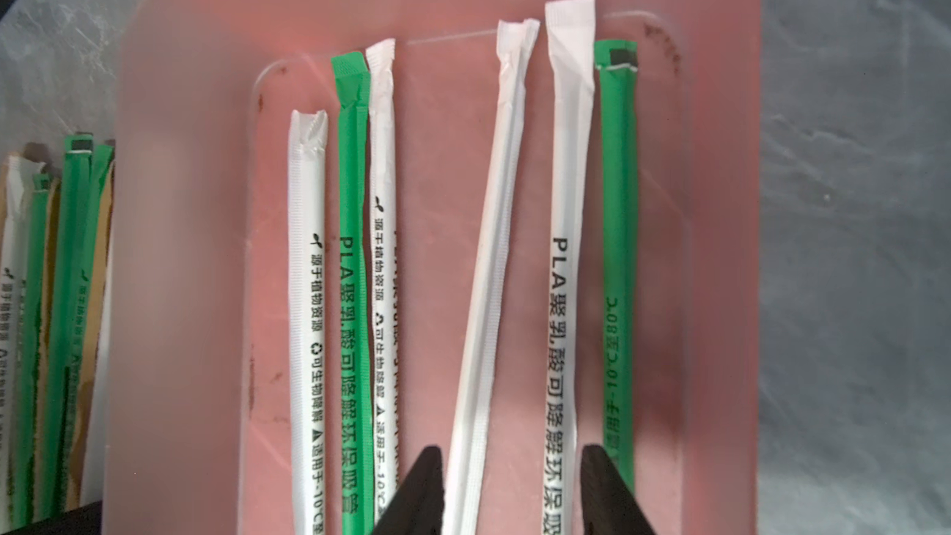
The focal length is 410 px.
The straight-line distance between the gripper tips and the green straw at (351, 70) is 5.3 inches.
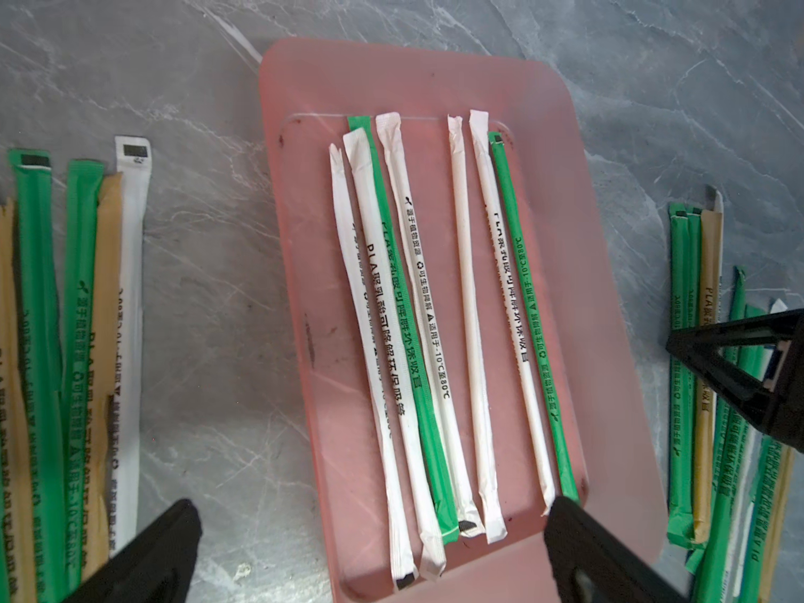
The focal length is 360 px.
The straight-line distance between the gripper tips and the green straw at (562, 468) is 7.0 inches.
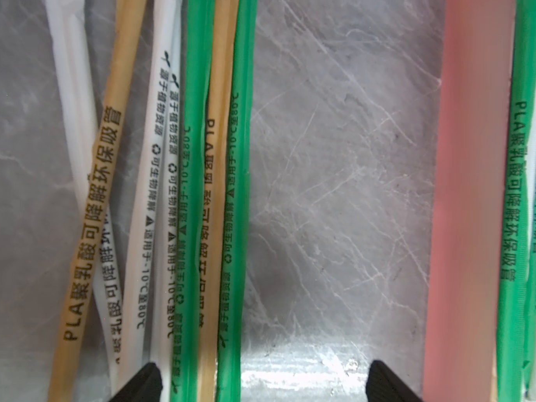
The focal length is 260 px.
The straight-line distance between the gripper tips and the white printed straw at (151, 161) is 3.7 inches.
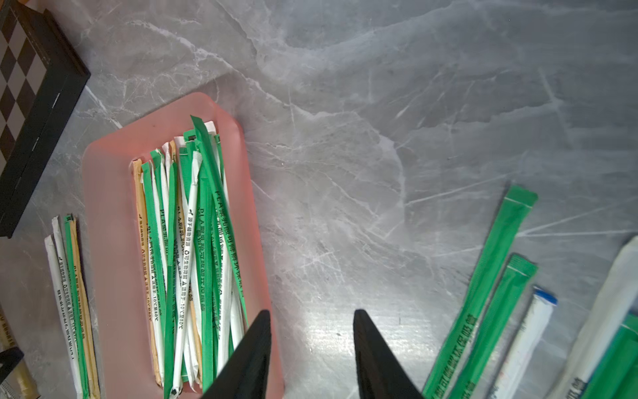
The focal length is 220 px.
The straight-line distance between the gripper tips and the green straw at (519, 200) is 5.7 inches.
